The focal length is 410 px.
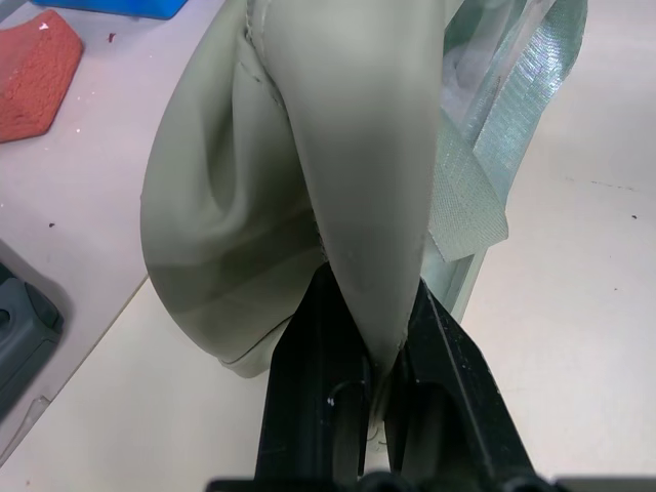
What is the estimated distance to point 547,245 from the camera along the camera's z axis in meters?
0.20

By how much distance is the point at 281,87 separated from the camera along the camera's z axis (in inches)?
2.37

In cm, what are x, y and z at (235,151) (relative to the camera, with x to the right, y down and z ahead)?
(-1.7, -1.7, 7.1)

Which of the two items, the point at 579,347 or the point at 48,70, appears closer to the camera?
the point at 579,347

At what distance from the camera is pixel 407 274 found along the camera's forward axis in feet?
0.19

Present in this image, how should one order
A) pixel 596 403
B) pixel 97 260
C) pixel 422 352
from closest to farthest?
1. pixel 422 352
2. pixel 596 403
3. pixel 97 260

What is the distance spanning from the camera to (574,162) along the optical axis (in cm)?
21.8

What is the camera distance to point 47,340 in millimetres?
222

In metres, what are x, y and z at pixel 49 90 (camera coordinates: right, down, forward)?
(-0.238, -0.134, 0.340)

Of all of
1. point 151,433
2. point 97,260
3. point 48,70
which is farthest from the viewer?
point 48,70

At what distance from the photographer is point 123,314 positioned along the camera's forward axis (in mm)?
236

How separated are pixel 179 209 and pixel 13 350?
0.20 m

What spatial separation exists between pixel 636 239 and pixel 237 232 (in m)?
0.20

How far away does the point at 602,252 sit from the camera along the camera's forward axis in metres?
0.20

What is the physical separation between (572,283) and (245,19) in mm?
189

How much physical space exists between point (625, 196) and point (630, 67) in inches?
3.66

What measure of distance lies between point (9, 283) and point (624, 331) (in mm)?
315

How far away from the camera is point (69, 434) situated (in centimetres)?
20.8

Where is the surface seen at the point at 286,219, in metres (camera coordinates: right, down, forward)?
(-0.008, -0.005, 0.079)

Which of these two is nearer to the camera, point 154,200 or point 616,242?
point 154,200

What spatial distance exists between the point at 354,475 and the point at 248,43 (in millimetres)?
70

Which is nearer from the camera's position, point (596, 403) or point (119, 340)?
point (596, 403)

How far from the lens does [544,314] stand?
0.613 feet
